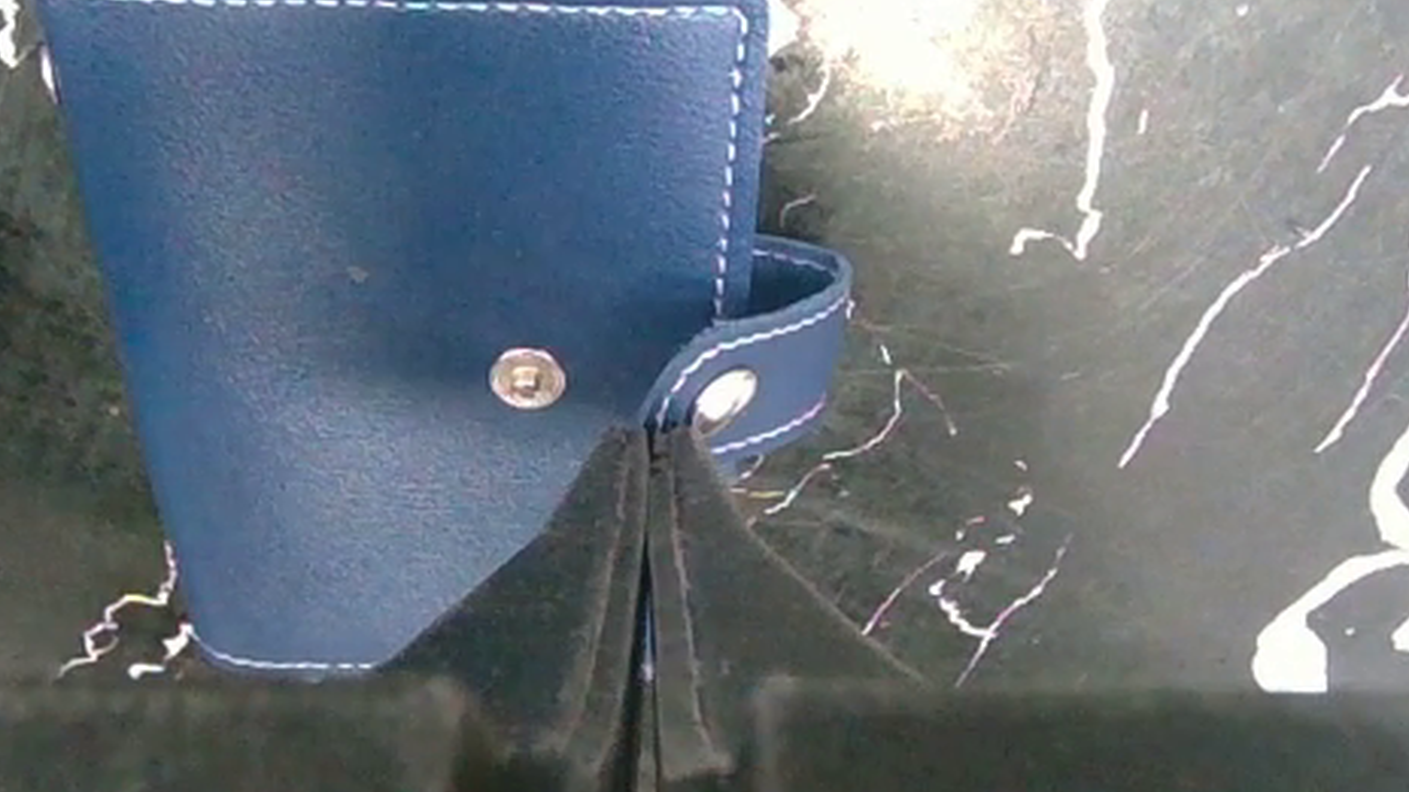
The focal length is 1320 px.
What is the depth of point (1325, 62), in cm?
16.0
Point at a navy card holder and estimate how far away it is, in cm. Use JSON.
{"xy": [417, 104], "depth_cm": 13.1}
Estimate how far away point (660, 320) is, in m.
0.14
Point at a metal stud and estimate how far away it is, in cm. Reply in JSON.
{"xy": [523, 371], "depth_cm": 14.9}
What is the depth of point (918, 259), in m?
0.17
